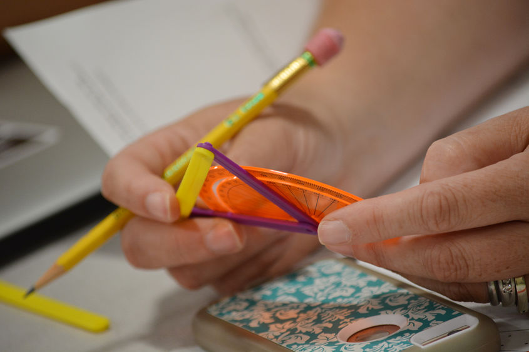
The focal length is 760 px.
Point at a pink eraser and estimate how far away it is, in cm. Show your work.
Pixel: (325, 45)
Opposite edges: (312, 55), (339, 32)
Apparent size = sqrt((339 - 312)^2 + (55 - 32)^2) = 35 px
Physical size: about 1.5 cm
Depth = focal length * physical size / apparent size = 760 * 1.5 / 35 = 32.6 cm
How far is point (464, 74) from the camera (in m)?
0.385
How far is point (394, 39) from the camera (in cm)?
39.2
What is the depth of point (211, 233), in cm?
29.4
